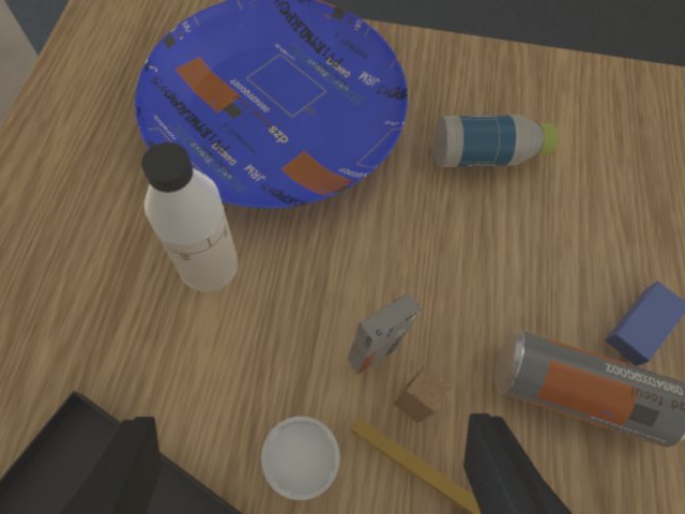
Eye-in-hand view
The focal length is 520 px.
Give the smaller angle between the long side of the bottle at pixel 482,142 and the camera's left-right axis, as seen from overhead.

4°.

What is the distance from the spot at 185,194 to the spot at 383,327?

0.16 m.

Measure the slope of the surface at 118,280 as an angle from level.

0°.

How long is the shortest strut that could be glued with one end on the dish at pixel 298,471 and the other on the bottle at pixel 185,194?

0.13 m.

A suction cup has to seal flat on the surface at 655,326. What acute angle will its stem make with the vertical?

0°.

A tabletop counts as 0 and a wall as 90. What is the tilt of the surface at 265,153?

0°.

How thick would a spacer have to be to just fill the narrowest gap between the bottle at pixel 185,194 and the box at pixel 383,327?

0.13 m.

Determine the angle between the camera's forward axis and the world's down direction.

25°.

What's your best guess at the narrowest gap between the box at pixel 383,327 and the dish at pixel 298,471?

0.05 m.

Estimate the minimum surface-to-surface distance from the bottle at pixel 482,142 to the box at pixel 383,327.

0.17 m.

